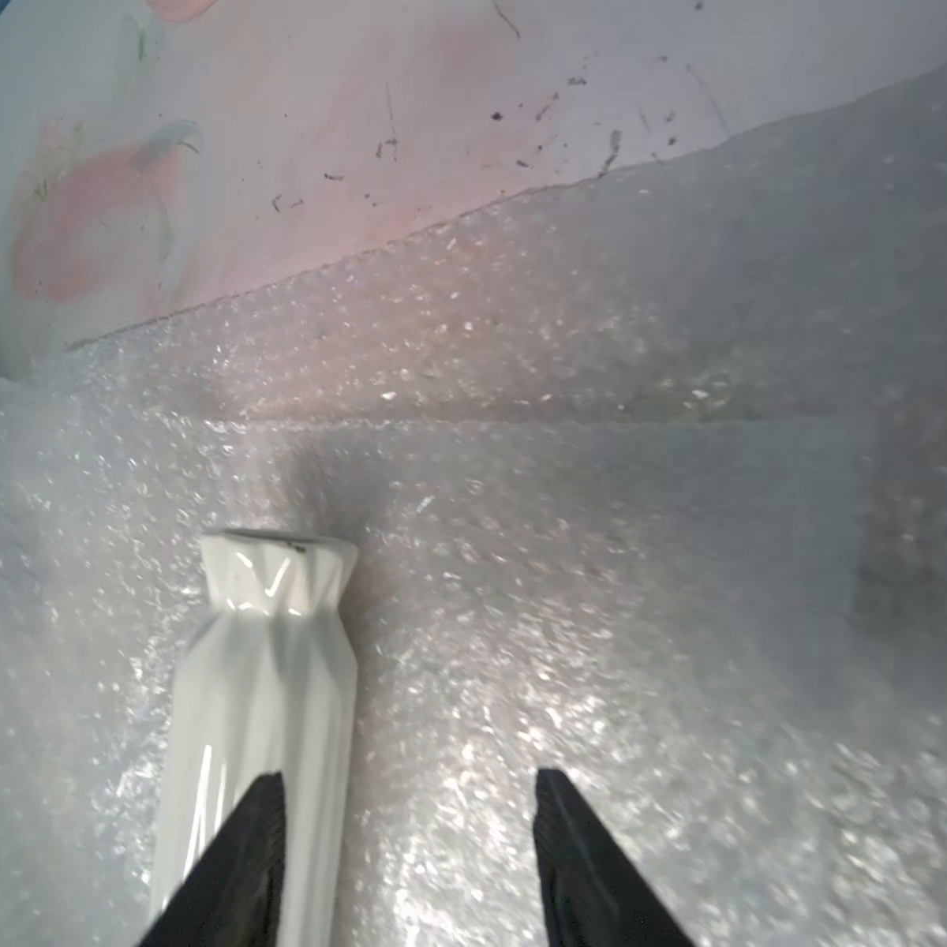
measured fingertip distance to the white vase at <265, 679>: 8 cm.
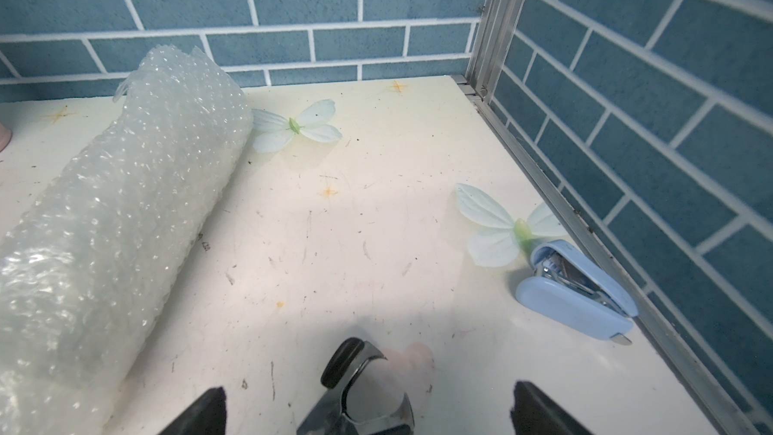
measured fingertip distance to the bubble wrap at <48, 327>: 13 cm.
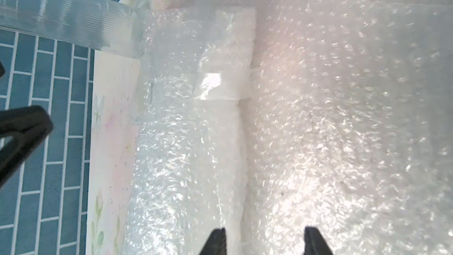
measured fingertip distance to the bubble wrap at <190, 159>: 12 cm.
